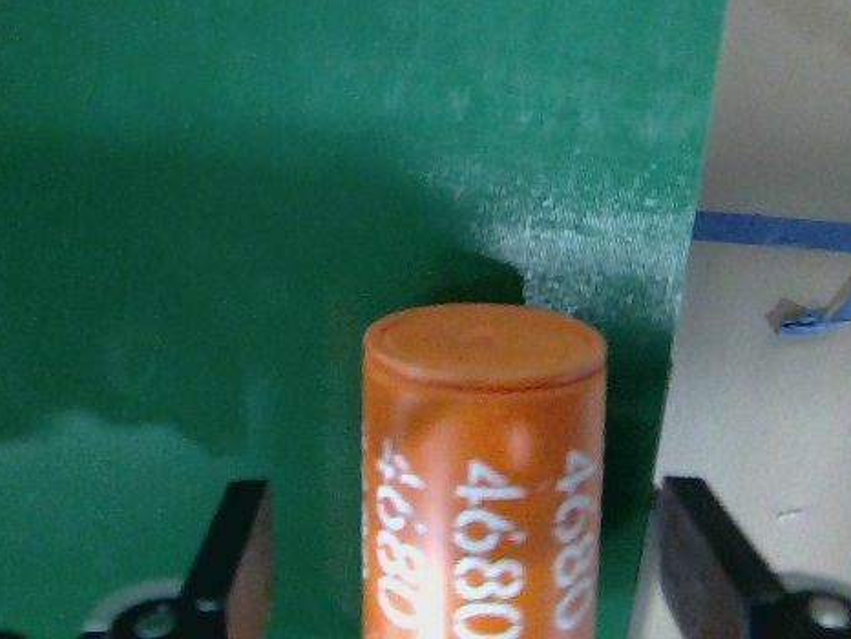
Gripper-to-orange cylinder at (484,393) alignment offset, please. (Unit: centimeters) right 0.1 cm, up 2.7 cm
